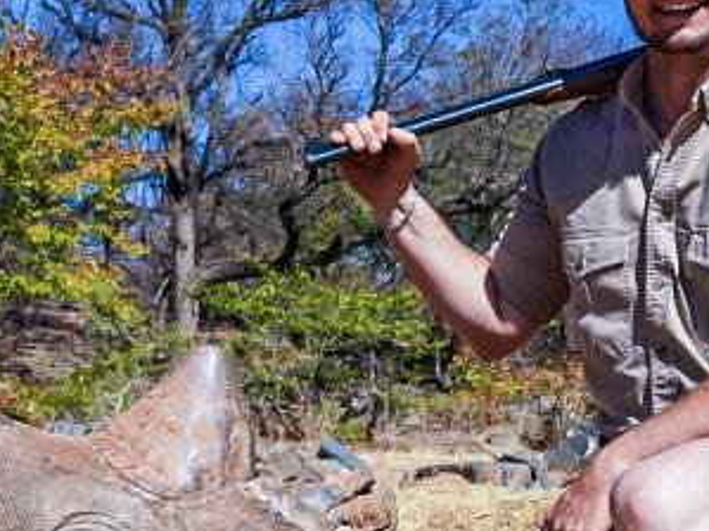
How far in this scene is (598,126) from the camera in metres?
4.45

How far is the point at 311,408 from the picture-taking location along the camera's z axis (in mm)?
23596

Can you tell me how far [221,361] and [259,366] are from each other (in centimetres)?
2054

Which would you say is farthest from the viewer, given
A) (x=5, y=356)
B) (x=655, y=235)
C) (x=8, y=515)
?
(x=5, y=356)

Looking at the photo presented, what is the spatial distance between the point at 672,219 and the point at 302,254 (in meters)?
29.5

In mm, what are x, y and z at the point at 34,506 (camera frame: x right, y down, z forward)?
(-682, 511, 3276)

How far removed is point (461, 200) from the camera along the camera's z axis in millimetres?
32496

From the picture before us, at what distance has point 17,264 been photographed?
65.7 feet

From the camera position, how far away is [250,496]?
11.1 ft

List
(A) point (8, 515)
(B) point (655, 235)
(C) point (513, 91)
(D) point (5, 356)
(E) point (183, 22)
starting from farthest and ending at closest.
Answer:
(E) point (183, 22) > (D) point (5, 356) > (C) point (513, 91) > (B) point (655, 235) > (A) point (8, 515)

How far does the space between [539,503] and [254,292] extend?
1287 centimetres

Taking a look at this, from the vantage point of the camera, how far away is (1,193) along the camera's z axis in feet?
63.3

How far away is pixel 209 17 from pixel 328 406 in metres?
11.7

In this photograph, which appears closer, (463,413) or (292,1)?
(463,413)

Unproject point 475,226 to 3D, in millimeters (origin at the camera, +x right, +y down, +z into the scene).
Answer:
(2507, -794, 33163)

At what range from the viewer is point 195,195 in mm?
32658

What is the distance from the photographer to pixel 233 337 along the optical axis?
2519 centimetres

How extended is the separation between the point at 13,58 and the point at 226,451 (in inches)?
611

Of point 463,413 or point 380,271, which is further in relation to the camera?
point 380,271

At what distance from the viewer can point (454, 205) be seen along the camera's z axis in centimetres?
3251

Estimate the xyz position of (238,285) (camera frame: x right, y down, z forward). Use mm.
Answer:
(-2227, 388, 29980)

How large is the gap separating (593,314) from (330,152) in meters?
0.93

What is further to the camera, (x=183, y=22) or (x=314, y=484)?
(x=183, y=22)
